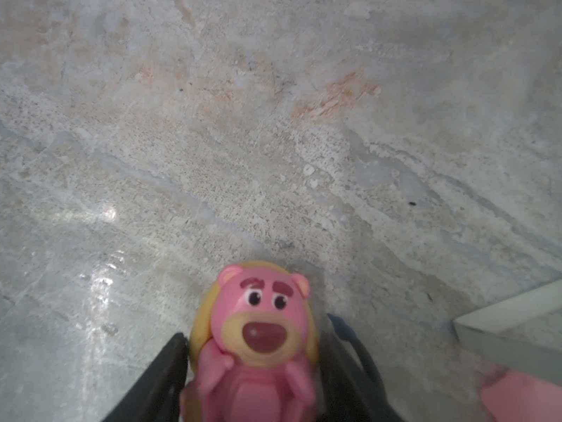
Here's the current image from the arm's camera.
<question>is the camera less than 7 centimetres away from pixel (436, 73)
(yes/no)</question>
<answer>No</answer>
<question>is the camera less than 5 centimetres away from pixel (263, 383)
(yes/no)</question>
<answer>No</answer>
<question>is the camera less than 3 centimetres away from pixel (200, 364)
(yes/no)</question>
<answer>No</answer>
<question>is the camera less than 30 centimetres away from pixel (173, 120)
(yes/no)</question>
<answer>Yes</answer>
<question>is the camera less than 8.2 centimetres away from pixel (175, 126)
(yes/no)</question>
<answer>No</answer>
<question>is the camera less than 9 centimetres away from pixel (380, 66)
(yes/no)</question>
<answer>No</answer>
